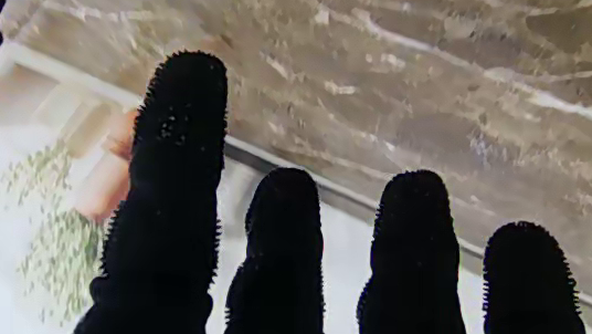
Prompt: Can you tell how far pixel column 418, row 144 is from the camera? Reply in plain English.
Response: Depth: 37.9 centimetres.

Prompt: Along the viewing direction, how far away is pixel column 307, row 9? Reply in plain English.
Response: Maybe 30.4 centimetres.

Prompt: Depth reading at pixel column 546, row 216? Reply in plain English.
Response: Roughly 37.4 centimetres.

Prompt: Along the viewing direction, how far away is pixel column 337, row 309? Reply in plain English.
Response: Pixel column 337, row 309 sits about 62.8 centimetres away.

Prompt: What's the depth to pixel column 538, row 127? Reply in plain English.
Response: Depth: 29.3 centimetres.

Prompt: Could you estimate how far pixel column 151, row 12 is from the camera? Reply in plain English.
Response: 41.9 centimetres, roughly.

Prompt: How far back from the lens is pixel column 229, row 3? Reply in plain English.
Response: Maybe 34.4 centimetres.

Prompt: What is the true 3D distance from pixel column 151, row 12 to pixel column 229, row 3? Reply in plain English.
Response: Somewhere around 10.1 centimetres.

